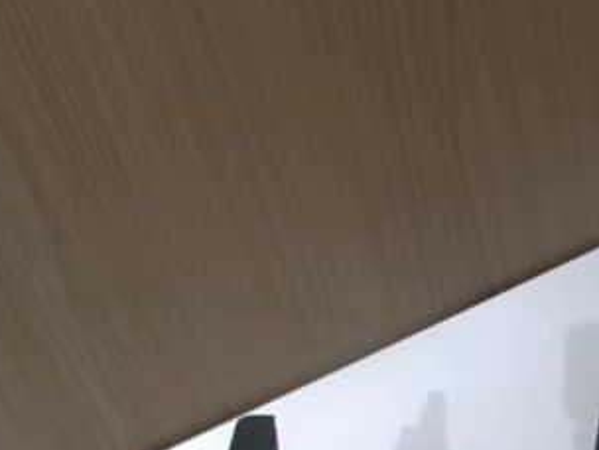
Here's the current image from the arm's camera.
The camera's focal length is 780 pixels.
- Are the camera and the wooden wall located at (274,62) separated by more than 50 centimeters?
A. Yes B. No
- B
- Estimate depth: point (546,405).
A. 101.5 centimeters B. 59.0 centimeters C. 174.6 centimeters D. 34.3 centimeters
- D
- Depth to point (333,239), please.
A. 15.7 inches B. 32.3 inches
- A
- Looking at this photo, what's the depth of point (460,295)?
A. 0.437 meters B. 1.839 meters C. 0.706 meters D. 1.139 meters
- A
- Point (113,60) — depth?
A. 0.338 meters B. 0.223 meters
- A
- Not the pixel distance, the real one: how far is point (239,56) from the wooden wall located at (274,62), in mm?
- 16 millimeters.
